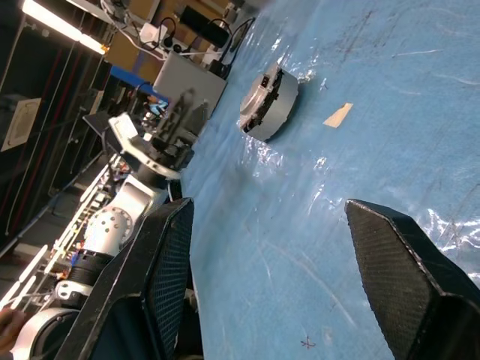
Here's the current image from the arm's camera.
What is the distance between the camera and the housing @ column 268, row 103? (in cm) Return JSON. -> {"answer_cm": 34.0}
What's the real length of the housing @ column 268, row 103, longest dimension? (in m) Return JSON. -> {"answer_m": 0.087}
